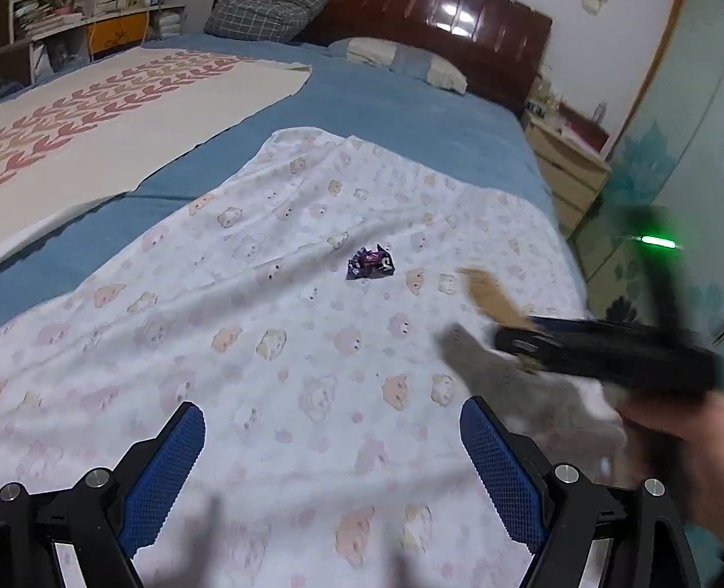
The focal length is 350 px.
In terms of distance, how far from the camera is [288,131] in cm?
53.5

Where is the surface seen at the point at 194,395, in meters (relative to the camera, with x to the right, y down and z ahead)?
(-0.109, 0.066, 0.206)

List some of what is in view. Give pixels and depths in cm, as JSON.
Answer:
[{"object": "bed", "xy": [387, 96], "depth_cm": 88.3}]

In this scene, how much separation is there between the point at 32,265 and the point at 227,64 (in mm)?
921

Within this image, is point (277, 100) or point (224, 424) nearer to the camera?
point (224, 424)

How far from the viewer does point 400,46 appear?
1293mm

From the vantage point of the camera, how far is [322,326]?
29.0 cm

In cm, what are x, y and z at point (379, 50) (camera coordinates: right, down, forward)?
(10.1, -103.3, 124.3)

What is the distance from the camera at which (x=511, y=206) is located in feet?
1.84

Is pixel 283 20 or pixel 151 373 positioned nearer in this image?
pixel 151 373

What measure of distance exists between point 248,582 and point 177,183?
42.9 centimetres

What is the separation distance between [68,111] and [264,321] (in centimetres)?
73.5

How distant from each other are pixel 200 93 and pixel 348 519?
82.0 centimetres

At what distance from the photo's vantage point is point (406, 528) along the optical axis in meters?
0.16

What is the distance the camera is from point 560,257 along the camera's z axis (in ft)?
1.58

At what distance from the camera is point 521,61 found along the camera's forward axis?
4.289 ft

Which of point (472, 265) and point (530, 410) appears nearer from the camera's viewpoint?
point (530, 410)

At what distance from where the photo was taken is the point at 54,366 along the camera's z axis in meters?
0.17
